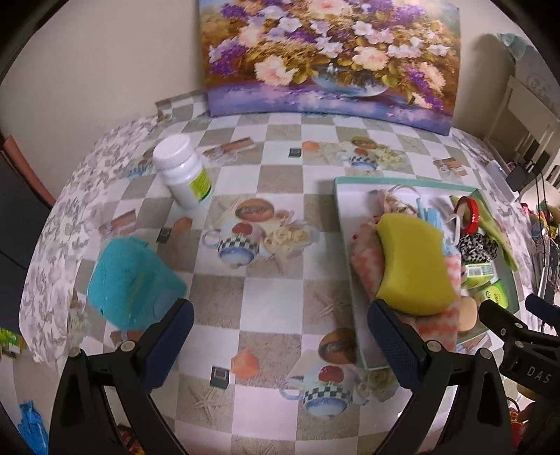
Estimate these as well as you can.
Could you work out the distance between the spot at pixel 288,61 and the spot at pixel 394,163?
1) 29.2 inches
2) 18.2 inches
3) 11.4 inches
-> 3)
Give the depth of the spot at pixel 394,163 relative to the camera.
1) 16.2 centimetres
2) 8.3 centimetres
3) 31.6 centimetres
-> 3)
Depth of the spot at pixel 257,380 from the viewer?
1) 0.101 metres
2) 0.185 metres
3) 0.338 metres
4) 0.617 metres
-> 2)
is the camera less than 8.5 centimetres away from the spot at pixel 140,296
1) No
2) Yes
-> 1)
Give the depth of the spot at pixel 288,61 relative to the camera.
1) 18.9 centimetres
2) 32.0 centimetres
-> 2)
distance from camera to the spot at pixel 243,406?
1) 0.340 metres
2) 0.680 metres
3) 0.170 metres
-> 3)
